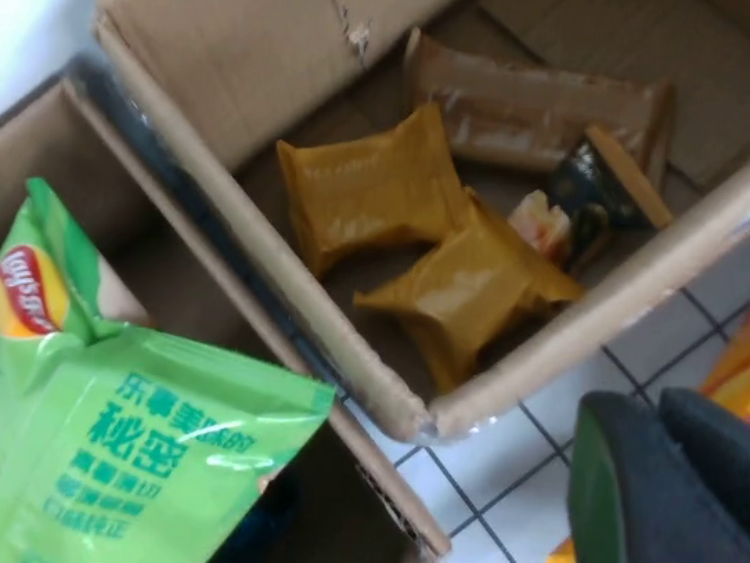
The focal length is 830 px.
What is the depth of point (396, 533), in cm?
37.2
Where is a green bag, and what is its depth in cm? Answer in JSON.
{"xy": [79, 435], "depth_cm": 25.7}
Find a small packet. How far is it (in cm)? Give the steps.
Position in the image: (381, 190)
Opposite edges: (291, 211), (452, 164)
Apparent size = √((452 − 291)² + (211 − 164)²) = 168 px
Actual size ≈ 7.7 cm
Distance from the camera = focal length × actual size ÷ apparent size = 830 × 7.7 ÷ 168 = 38.0 cm
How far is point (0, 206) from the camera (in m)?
0.318
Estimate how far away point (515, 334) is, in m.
0.377
